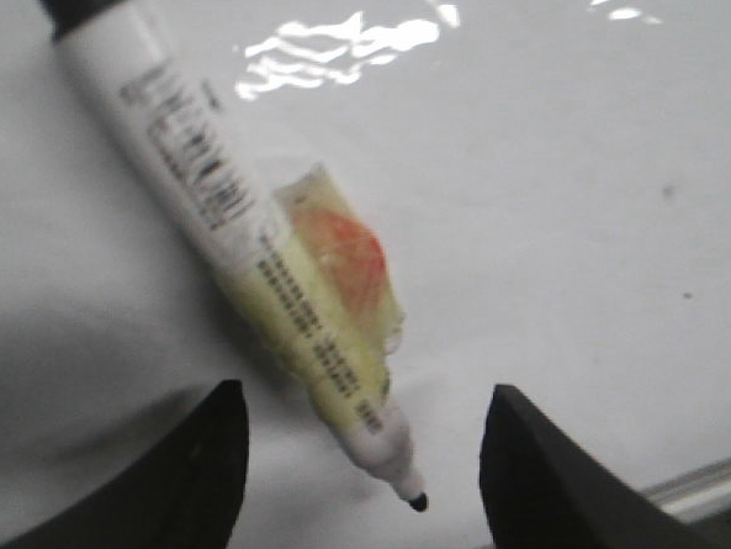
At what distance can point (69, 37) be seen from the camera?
8.8cm

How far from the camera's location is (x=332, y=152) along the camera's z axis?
13.0 centimetres

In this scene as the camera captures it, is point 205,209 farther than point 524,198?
No

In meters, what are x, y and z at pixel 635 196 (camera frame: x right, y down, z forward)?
(0.069, -0.020, 0.155)

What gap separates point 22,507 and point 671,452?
18.9cm

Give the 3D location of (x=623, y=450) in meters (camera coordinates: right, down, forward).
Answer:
(0.082, 0.056, 0.195)

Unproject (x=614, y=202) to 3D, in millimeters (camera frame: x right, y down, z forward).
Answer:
(63, -18, 154)

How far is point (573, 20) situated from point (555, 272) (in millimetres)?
61

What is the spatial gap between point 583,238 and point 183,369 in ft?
0.34

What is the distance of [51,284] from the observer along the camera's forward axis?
0.413 feet

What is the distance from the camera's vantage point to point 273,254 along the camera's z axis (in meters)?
0.11

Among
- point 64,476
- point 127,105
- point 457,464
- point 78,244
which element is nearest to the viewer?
point 127,105

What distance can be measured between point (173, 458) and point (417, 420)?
0.09 metres

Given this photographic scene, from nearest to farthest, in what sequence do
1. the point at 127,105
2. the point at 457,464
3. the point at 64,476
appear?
the point at 127,105
the point at 64,476
the point at 457,464

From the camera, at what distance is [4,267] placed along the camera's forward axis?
0.12 meters

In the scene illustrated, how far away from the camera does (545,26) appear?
130 mm

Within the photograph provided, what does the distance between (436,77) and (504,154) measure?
0.083ft

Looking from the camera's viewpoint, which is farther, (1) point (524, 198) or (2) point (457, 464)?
(2) point (457, 464)

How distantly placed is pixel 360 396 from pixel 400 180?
1.90 inches

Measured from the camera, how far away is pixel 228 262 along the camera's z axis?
0.360 feet

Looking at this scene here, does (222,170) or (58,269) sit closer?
(222,170)

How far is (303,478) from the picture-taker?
0.17 metres

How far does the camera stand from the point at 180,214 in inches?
4.12
